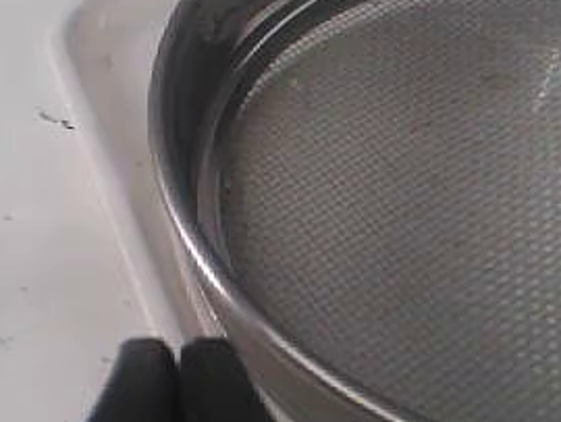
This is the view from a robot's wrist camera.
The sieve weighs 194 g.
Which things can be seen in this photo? A round metal sieve, a white tray, a pale marked surface and the dark tips of a gripper.
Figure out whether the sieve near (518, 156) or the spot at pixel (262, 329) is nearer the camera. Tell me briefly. The spot at pixel (262, 329), I think.
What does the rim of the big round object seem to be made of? Shiny metal, probably steel
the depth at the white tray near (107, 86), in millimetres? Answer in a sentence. It's 326mm away.
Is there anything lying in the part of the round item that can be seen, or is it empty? The part that can be seen looks empty.
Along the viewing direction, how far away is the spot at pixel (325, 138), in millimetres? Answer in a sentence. I'd estimate 310mm.
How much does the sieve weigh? 194 g
